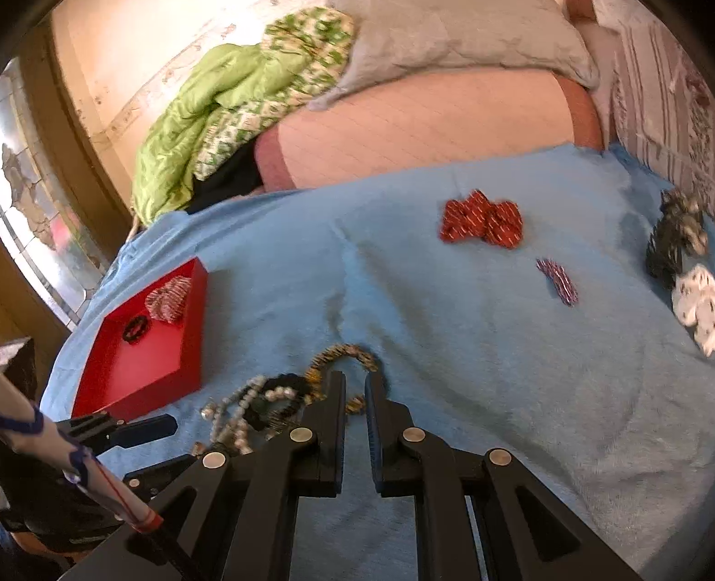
A straight line from point (357, 105) to the tray at pixel (141, 357) would be 23 inches long.
From the camera's viewpoint, the farther of the leopard scrunchie at pixel (345, 357) and the tray at pixel (141, 357) is the tray.
The range from the camera to point (357, 105) is 19 inches.
Point (120, 277) lies at roughly 21 inches from the camera.
Ranking point (232, 291) and point (180, 376) by depth, the farther comes out as point (232, 291).
The estimated depth of point (281, 332) from the camera is 10 inches.
The actual distance between point (120, 277) and the leopard scrunchie at pixel (345, 357) is close to 27 inches.
